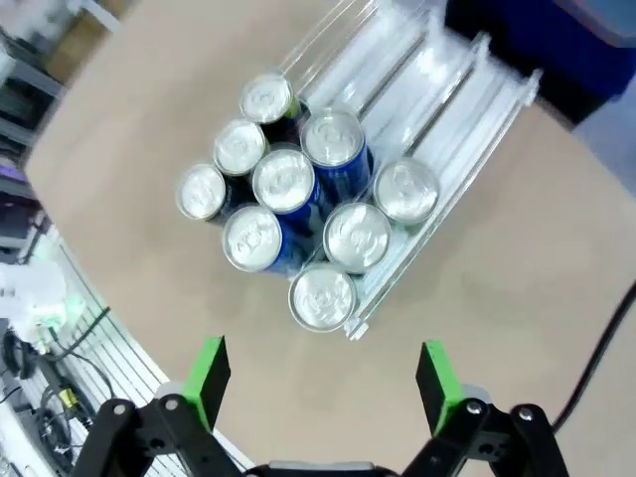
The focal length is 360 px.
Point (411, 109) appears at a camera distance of 40.4 cm.
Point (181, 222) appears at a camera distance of 45.9 cm.
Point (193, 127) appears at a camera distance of 46.8 cm.
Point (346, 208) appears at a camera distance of 27.0 cm.
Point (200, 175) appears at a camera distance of 31.8 cm.
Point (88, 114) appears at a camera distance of 51.8 cm.
